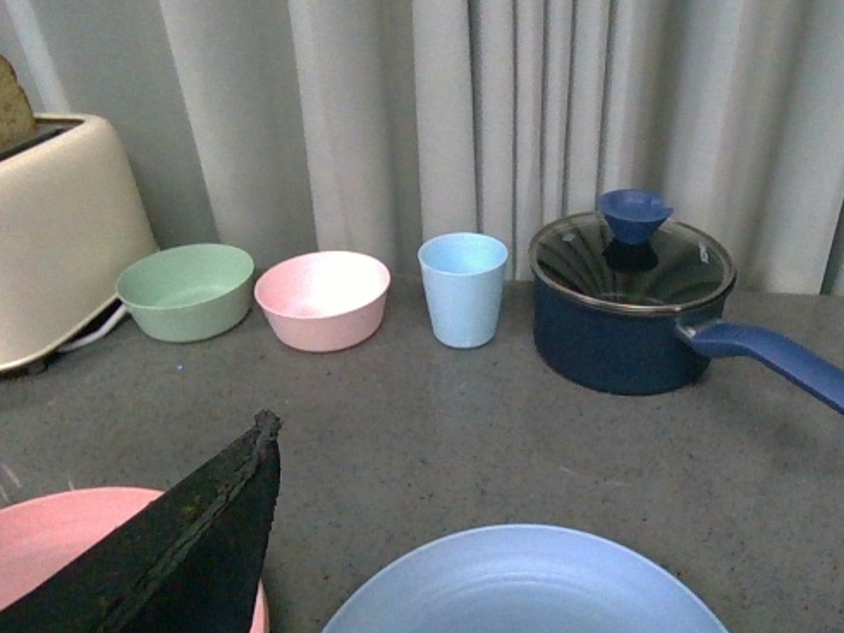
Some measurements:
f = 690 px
gripper lateral delta to the pink plate at (11,549) ... 28.9 cm left
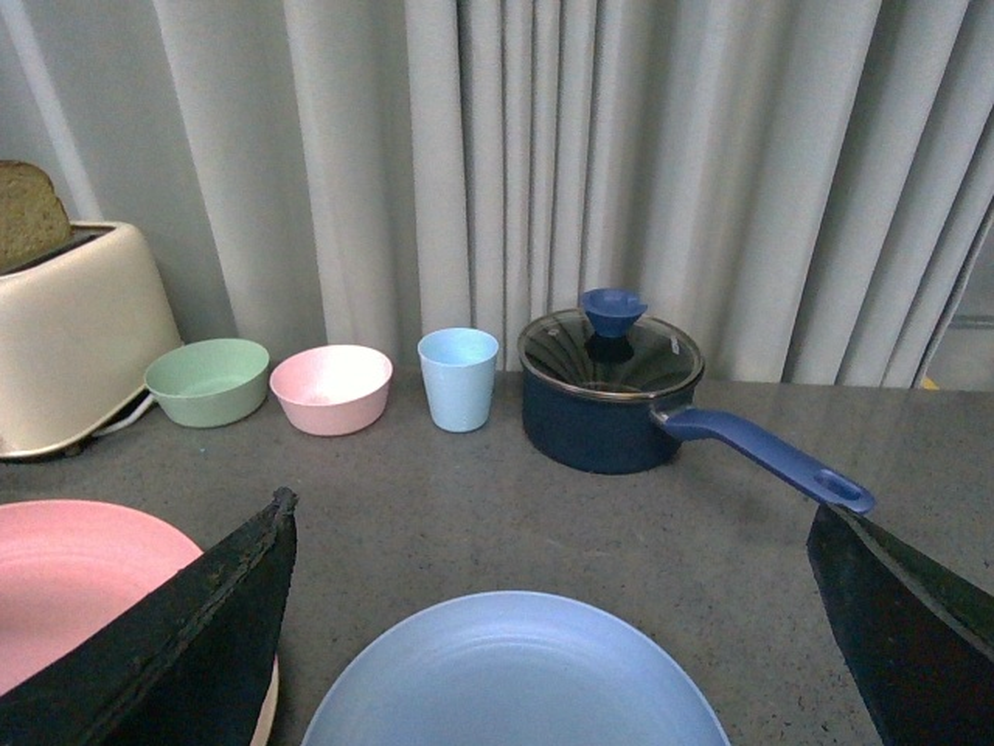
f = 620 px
gripper lateral delta to the pink plate at (81,560) ... 28.6 cm left
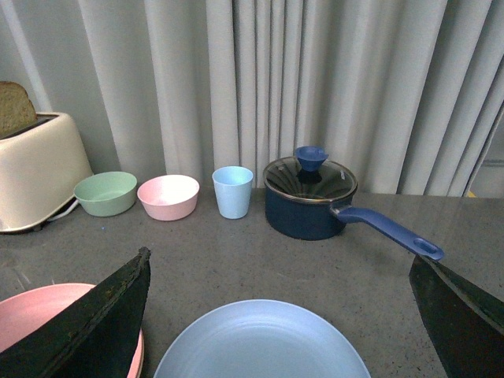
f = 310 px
gripper lateral delta to the pink plate at (25,311) ... 29.0 cm left
